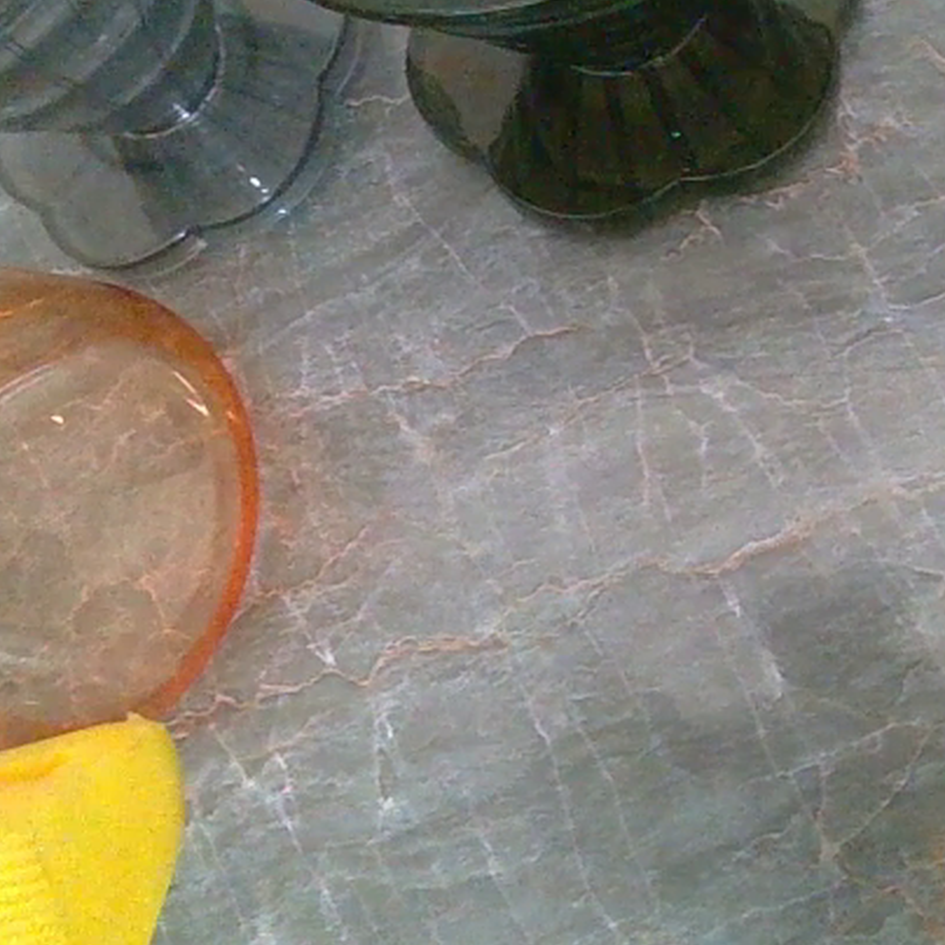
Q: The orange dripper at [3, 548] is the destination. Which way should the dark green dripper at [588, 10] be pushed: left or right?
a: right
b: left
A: b
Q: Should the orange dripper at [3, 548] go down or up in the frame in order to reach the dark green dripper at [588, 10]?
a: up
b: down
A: a
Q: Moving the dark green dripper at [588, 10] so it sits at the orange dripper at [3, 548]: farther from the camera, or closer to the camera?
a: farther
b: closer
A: a
